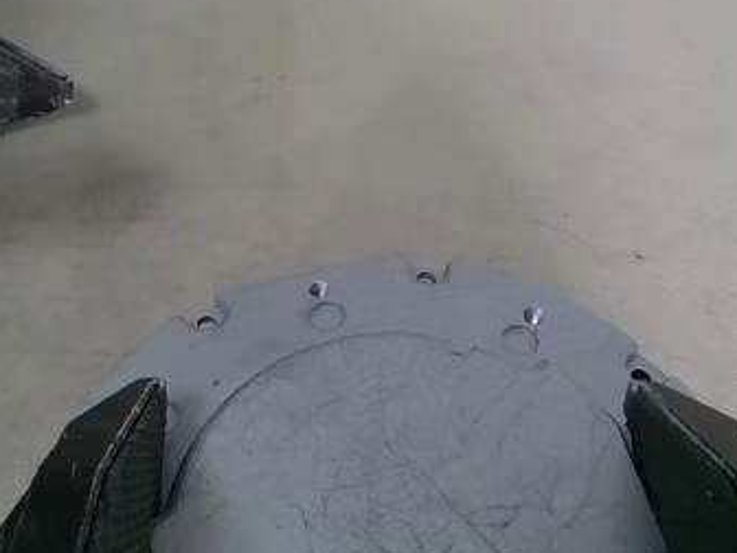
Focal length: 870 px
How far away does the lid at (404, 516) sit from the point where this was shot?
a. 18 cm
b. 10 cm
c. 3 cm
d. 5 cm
b

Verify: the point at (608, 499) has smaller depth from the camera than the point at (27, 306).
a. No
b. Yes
b

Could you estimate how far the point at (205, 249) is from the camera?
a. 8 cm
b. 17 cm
b

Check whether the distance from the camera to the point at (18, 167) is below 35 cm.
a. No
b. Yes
b

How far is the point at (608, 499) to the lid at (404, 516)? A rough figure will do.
2 cm

